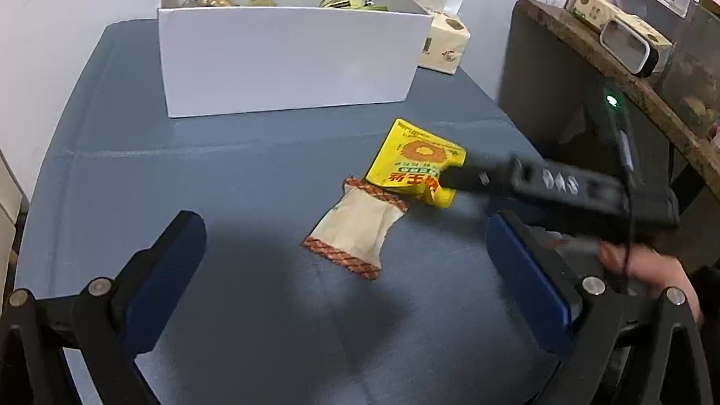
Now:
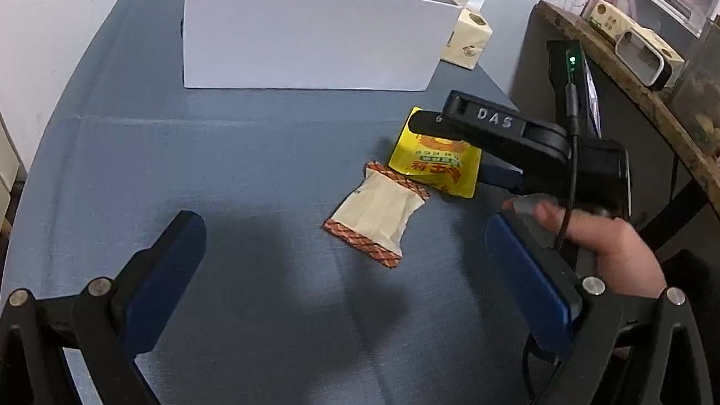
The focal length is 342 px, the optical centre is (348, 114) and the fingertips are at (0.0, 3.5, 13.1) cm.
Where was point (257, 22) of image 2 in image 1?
[230, 50]
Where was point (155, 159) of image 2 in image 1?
[144, 188]
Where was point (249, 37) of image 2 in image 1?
[225, 65]
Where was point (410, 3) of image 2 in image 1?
[380, 17]
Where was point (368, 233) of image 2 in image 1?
[347, 248]
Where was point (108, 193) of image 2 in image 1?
[103, 223]
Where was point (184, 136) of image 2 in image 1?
[171, 164]
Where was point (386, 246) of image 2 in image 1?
[364, 259]
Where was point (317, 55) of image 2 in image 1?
[292, 76]
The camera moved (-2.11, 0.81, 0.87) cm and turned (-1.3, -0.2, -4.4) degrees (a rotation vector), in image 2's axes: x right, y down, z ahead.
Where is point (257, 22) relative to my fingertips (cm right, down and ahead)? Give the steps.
In image 1: (230, 50)
Lens distortion: small
Corrected for the turn = (230, 50) rotated by (1.3, 0.2, 4.4) degrees = (236, 33)
Disparity in x = 236 − 257 = -21 px
Pixels from centre = 236 − 348 = -112 px
Depth = (focal length × move right − pixels from centre × move ahead) ÷ disparity = (342 × (-2.11) − (-112) × 0.87) ÷ (-21) = (-721.62 − (-97.44)) ÷ (-21) = -624.18 ÷ (-21) = 29.7 cm
Right of the camera ≈ -8.3 cm
Down from the camera ≈ -8.4 cm
From the fingertips = (right, down, depth) − fingertips = (-8.3, -8.4, 29.7) − (0.0, 3.5, 13.1) = (-8.3, -11.9, 16.6) cm
Between the fingers? no
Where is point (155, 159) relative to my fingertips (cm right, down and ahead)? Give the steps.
In image 1: (144, 188)
Lens distortion: too large to triangulate
Depth ≈ 24.0 cm
Right of the camera ≈ -15.4 cm
Down from the camera ≈ 3.6 cm
From the fingertips = (right, down, depth) − fingertips = (-15.4, 3.6, 24.0) − (0.0, 3.5, 13.1) = (-15.4, 0.1, 10.9) cm
Between the fingers? no
